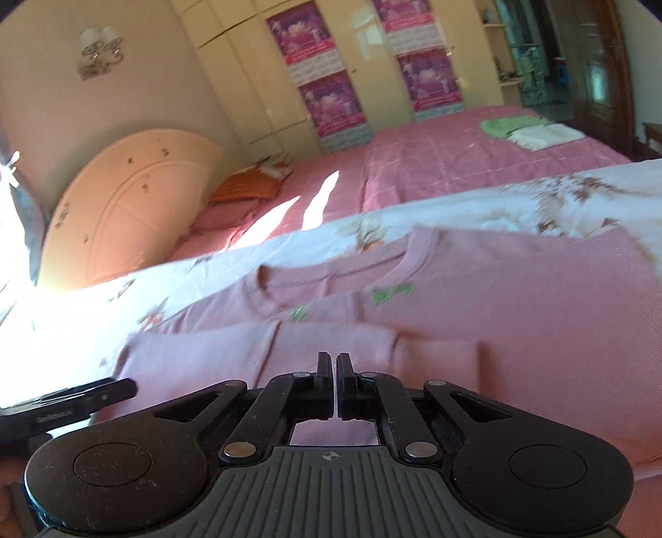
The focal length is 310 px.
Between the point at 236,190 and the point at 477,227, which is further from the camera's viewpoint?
the point at 236,190

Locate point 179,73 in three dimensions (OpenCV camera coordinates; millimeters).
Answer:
(-1065, -1508, 1575)

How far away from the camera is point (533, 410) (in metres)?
0.136

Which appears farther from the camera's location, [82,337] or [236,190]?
[236,190]

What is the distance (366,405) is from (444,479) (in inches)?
1.84

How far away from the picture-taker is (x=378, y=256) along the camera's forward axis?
0.964ft

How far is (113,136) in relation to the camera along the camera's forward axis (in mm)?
1125

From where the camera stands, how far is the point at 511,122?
1.103 meters

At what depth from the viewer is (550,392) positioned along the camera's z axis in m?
0.137

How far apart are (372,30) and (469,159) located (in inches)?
60.20

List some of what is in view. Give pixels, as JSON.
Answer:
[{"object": "folded sleeve", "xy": [331, 352]}]

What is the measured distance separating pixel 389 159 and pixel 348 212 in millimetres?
374

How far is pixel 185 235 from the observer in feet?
4.916

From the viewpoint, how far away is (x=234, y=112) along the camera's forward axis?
2.088 meters

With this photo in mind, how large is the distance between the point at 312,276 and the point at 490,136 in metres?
1.214

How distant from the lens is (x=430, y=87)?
6.083ft

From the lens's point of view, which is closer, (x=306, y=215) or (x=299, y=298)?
(x=299, y=298)

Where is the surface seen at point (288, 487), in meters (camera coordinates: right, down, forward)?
(-0.008, 0.036, 0.046)
